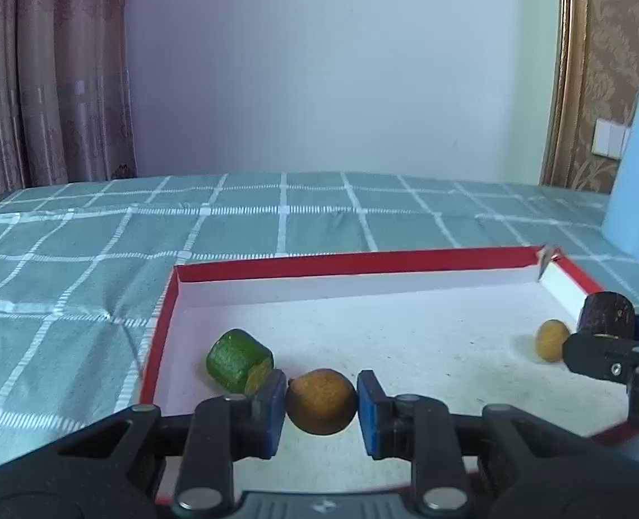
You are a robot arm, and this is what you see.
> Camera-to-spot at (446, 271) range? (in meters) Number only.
0.325
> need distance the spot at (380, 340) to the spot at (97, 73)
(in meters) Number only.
1.205
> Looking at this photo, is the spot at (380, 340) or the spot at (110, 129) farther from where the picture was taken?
spot at (110, 129)
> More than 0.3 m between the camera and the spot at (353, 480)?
nope
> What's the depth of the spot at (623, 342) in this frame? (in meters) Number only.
0.138
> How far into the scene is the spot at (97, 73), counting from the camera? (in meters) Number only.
1.032
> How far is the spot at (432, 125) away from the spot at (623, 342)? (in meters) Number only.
1.013
